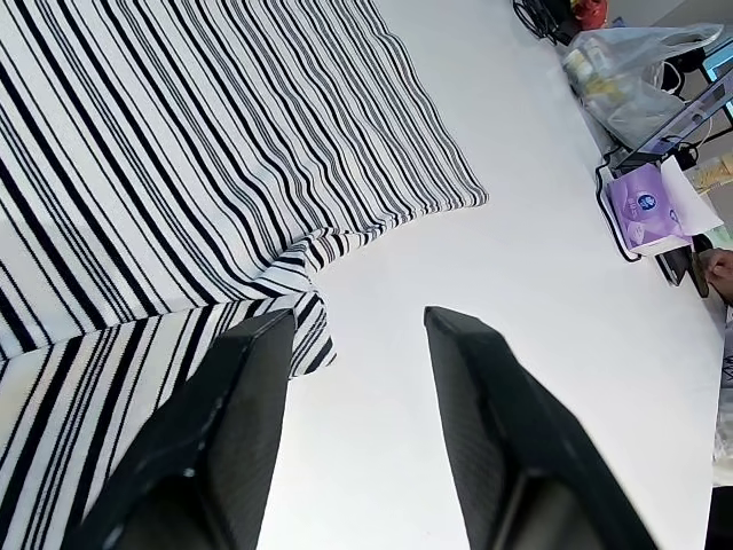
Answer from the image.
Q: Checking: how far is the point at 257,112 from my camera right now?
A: 0.209 m
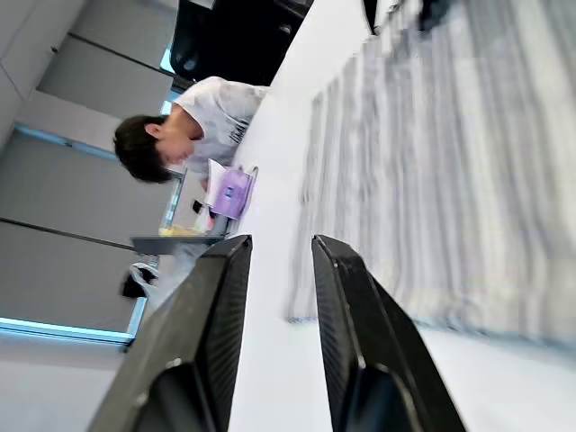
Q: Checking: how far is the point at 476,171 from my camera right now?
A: 0.163 m
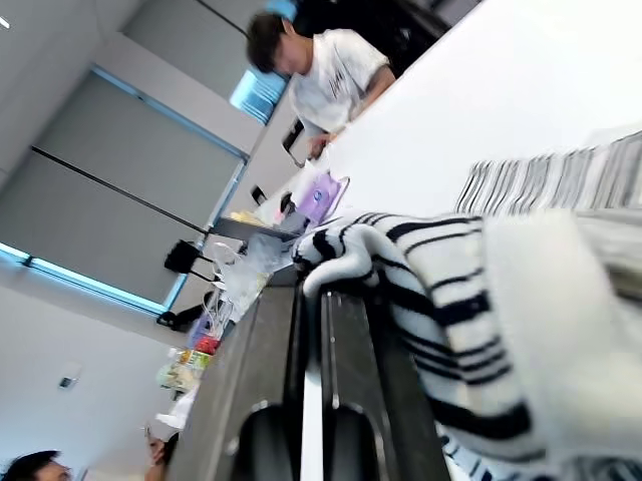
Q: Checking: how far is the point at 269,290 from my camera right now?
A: 0.075 m
